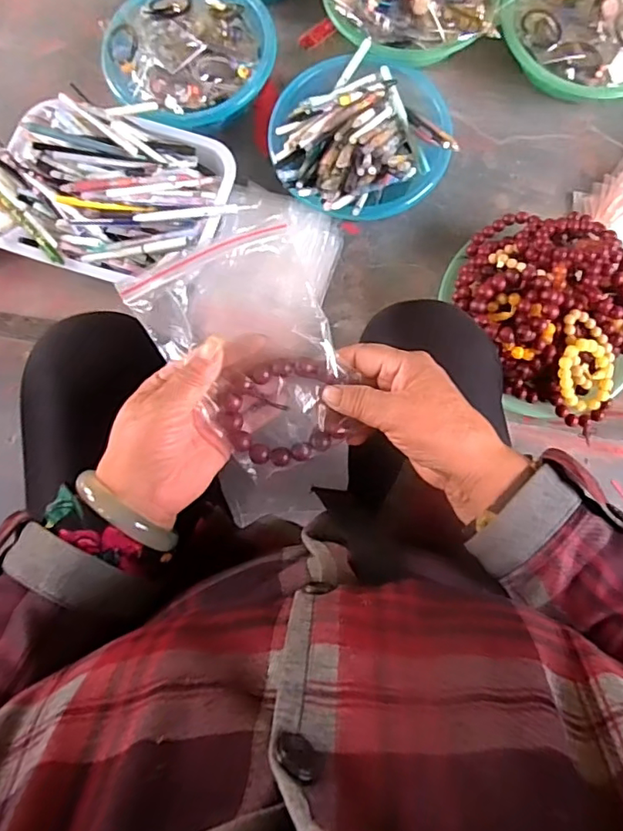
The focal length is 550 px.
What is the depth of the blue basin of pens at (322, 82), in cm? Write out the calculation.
Opposite edges: (267, 131), (453, 131)
True size ≈ 23.5 cm
Size in the image = 453 - 267 = 186 px
Distance = focal length · true size / size in the image = 550 · 23.5 / 186 = 69.5 cm
